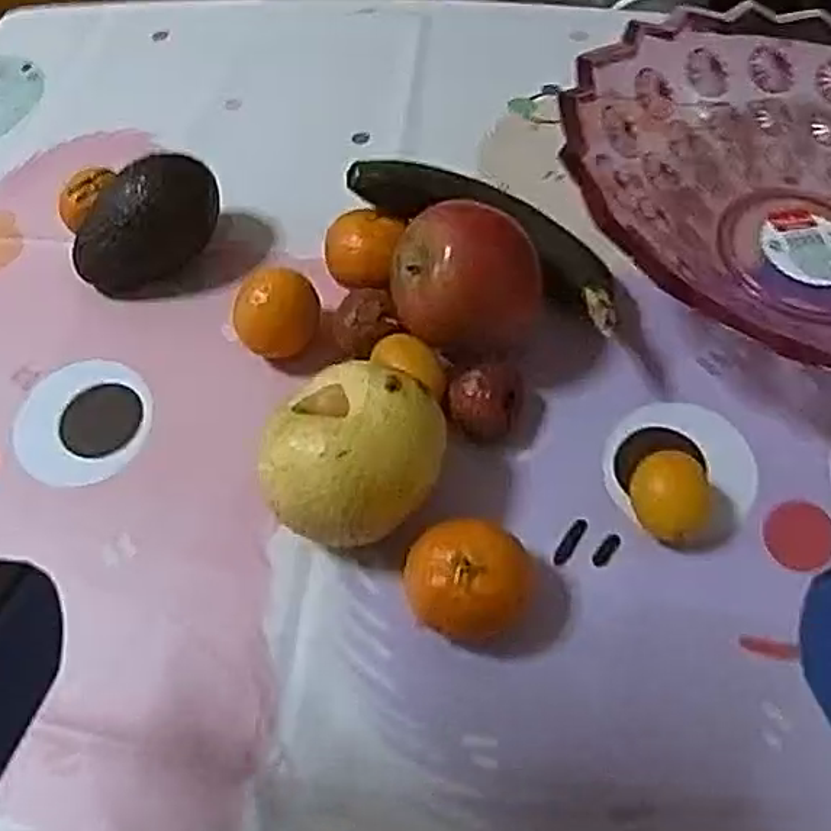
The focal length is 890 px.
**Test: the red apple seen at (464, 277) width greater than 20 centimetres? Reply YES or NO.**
NO

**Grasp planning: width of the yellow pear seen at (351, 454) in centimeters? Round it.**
~7 centimetres

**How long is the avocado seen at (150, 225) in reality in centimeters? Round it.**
~8 centimetres

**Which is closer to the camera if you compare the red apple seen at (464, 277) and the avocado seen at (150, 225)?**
the red apple

